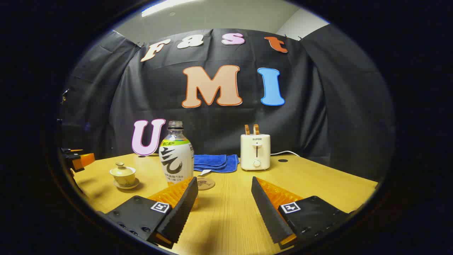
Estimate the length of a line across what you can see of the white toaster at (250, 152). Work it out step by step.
Physical span ≈ 16.1 cm
Opposite edges: (240, 152), (270, 152)
Apparent span = 270 - 240 = 30 px
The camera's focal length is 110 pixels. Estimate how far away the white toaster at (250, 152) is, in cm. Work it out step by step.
Distance from the camera = focal length · physical span / apparent span = 110 · 16.1 / 30 = 59.0 cm
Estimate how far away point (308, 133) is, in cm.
89.8
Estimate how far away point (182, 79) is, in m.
0.800
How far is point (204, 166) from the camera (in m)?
0.616
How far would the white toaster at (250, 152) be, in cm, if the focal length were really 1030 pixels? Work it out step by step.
Distance from the camera = focal length · physical span / apparent span = 1030 · 16.1 / 30 = 552.8 cm
